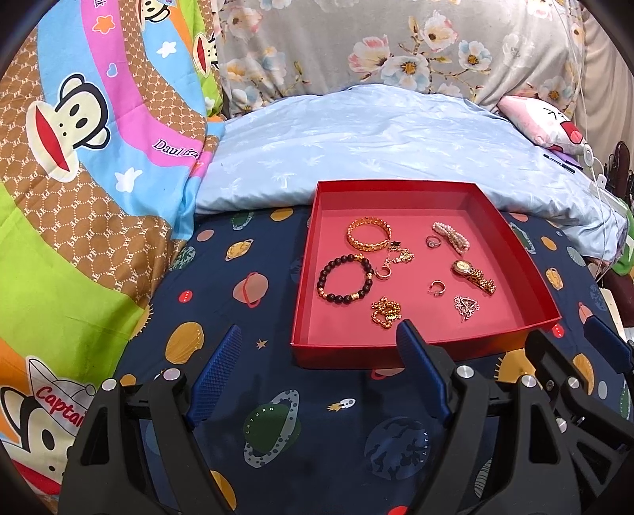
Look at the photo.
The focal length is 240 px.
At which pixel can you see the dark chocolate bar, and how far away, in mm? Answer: This photo doesn't show any dark chocolate bar.
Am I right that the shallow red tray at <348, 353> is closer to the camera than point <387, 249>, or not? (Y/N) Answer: Y
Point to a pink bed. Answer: There isn't a pink bed in this view.
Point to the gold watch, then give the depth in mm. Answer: <473, 275>, 228 mm
